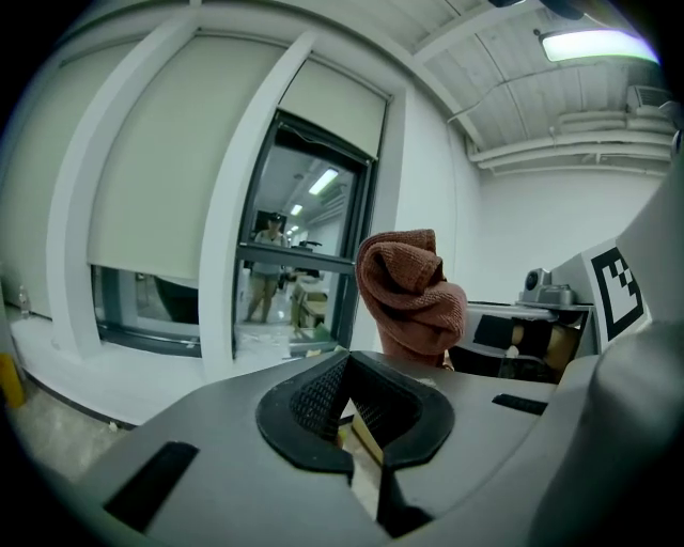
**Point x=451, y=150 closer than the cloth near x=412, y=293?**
No

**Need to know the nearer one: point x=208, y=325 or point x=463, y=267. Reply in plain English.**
In this photo, of point x=208, y=325 and point x=463, y=267, the one closer to the camera is point x=208, y=325.

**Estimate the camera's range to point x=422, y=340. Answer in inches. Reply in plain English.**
Measured from the camera, point x=422, y=340 is 3.1 inches away.

